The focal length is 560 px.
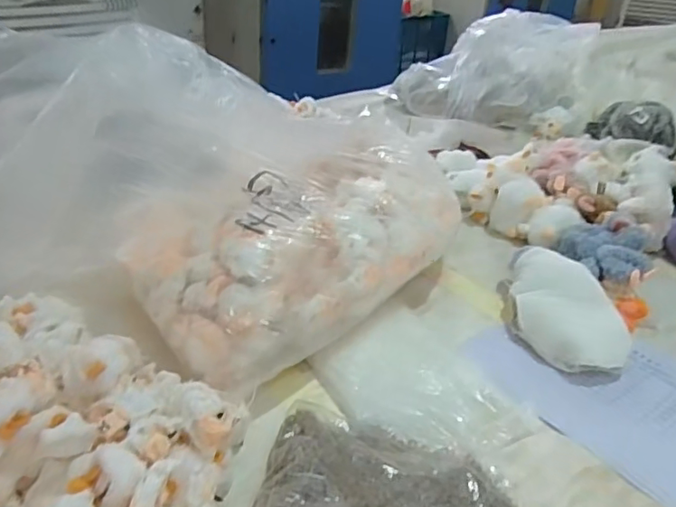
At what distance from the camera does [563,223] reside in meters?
0.837

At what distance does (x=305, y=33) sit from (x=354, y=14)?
10.35 inches

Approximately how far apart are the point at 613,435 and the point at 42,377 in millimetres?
537

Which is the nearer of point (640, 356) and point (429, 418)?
point (429, 418)

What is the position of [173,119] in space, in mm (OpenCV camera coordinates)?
(-205, -167, 690)

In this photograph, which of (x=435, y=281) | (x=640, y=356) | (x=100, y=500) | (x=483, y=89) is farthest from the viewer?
(x=483, y=89)

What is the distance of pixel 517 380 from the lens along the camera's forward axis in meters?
0.616

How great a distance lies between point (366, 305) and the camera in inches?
25.02

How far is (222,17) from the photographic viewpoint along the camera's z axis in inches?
97.82

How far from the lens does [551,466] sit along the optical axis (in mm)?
530

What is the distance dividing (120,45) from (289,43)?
5.765ft

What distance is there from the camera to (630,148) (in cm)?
105.7

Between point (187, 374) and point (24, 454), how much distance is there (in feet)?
0.545

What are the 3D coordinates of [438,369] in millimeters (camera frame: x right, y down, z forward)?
(110, 127, 619)

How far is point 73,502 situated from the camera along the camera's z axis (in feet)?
1.246

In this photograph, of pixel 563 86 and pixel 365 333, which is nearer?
pixel 365 333

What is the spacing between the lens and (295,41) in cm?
228.0

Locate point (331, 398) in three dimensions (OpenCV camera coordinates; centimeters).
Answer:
(-0.7, 14.7, 57.1)

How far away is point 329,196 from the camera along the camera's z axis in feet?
2.226

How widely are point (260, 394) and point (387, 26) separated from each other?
7.618 feet

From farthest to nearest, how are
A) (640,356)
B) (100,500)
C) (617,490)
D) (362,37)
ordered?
1. (362,37)
2. (640,356)
3. (617,490)
4. (100,500)

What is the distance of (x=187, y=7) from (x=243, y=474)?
2492 mm
